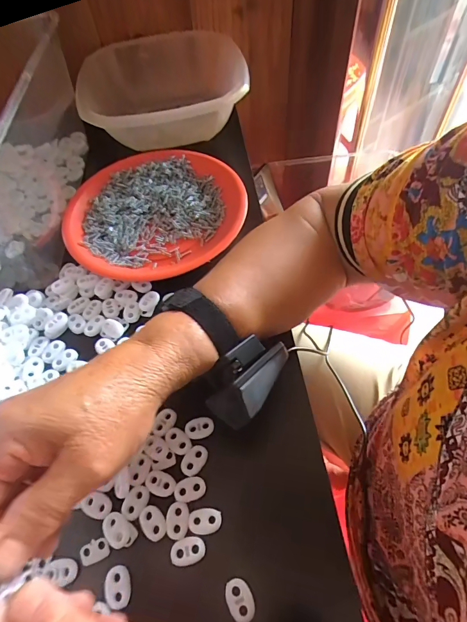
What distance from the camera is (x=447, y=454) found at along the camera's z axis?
0.718 feet

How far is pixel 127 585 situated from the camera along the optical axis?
233 millimetres

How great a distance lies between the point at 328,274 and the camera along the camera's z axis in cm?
30.8

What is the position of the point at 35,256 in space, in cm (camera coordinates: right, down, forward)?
(-18.5, -5.1, 33.7)

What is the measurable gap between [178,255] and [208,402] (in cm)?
16.6

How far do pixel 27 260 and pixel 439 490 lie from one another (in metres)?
0.37

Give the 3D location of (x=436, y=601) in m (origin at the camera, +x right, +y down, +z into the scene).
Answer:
(0.131, 0.187, 0.232)

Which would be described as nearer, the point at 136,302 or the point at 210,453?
the point at 210,453

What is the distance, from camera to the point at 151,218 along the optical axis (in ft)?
1.33

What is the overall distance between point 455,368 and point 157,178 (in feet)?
1.18

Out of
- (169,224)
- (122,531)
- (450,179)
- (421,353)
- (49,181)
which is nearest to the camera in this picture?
(450,179)

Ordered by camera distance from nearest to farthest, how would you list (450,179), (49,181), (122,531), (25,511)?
(25,511) → (450,179) → (122,531) → (49,181)

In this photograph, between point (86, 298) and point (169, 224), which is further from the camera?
point (169, 224)

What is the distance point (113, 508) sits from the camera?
25.4 centimetres

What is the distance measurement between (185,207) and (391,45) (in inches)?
18.67

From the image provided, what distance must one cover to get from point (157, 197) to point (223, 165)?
0.08m

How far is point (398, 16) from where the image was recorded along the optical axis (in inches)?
21.37

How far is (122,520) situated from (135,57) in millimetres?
535

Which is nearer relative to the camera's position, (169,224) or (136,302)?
(136,302)

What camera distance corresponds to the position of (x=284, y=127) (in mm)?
747

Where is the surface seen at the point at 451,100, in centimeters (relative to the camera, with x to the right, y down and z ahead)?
(53.9, -52.2, 89.4)

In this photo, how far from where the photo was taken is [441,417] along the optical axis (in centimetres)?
22.8

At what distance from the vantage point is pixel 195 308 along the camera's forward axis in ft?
0.80
